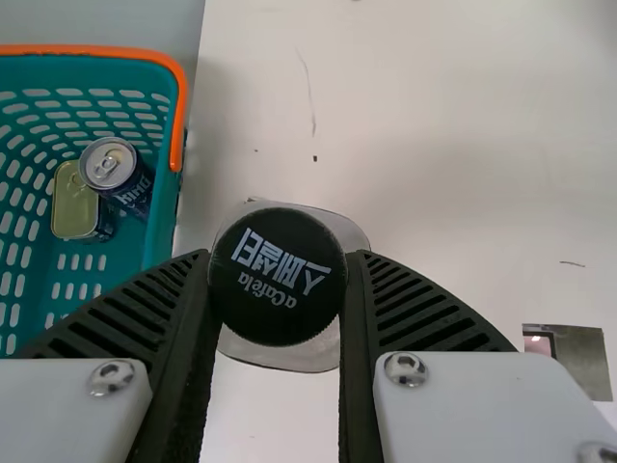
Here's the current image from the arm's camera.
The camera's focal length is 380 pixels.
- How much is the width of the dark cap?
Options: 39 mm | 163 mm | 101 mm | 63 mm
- 39 mm
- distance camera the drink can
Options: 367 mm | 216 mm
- 367 mm
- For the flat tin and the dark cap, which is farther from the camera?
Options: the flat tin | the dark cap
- the flat tin
